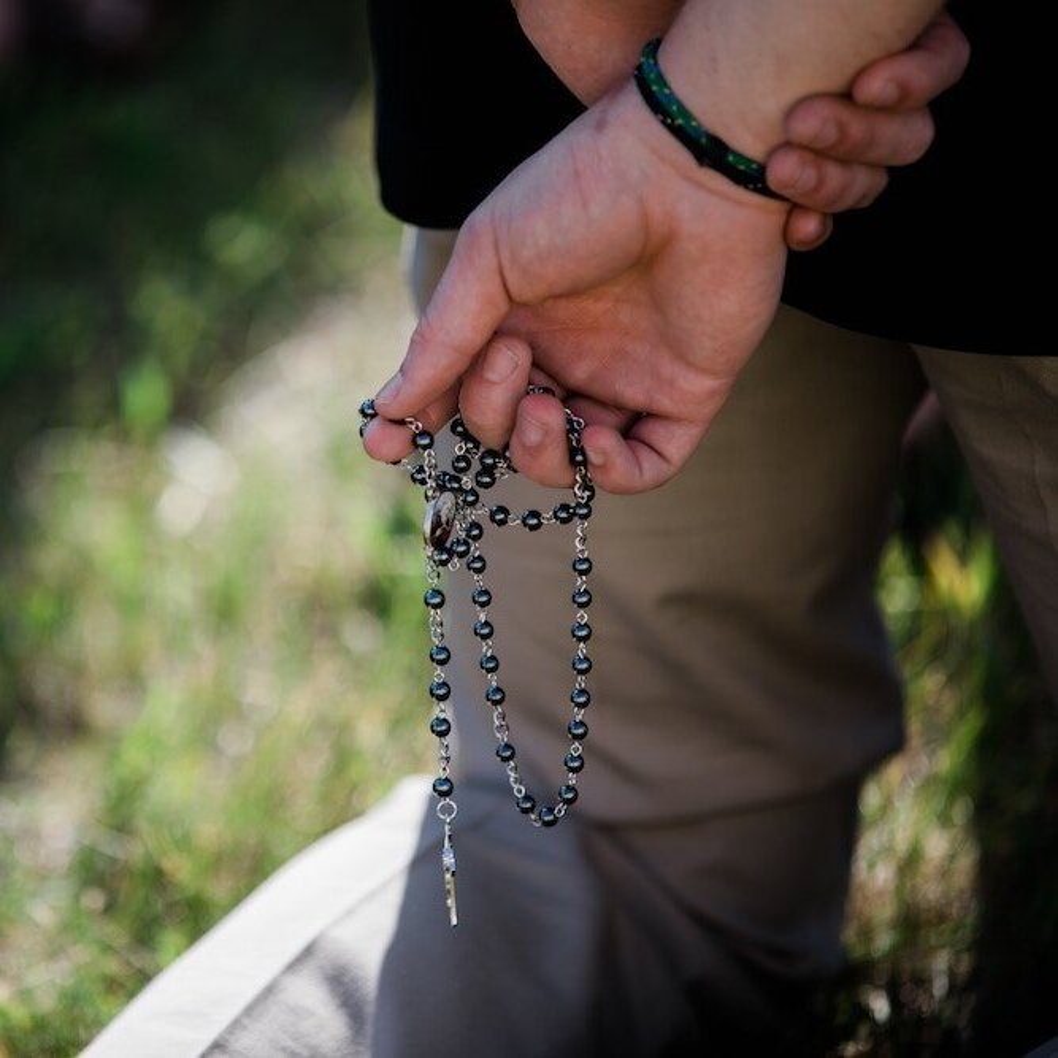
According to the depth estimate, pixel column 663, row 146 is 82.5 centimeters from the camera.
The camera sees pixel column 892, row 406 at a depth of 103.1 centimeters.
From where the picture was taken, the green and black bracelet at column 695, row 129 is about 81.9 centimeters away.
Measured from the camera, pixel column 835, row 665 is 107.0 centimeters away.
